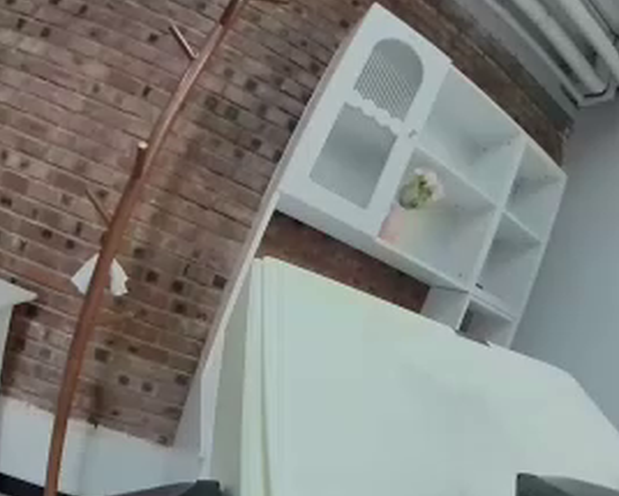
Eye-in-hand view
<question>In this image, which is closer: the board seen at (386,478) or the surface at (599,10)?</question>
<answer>The board seen at (386,478) is nearer.</answer>
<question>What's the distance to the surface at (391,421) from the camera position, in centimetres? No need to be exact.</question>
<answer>Around 10 centimetres.</answer>
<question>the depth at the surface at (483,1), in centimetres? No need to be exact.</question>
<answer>Looks like 134 centimetres.</answer>
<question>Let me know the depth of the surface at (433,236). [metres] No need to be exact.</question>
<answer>Around 1.31 metres.</answer>
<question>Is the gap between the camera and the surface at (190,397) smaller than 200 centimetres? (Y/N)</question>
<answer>Y.</answer>
